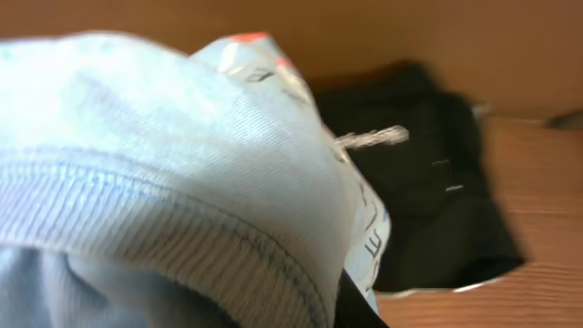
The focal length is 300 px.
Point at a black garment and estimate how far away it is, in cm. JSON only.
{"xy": [419, 191], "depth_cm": 29.8}
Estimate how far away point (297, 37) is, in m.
0.364
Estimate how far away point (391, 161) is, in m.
0.300
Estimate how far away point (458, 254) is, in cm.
30.2
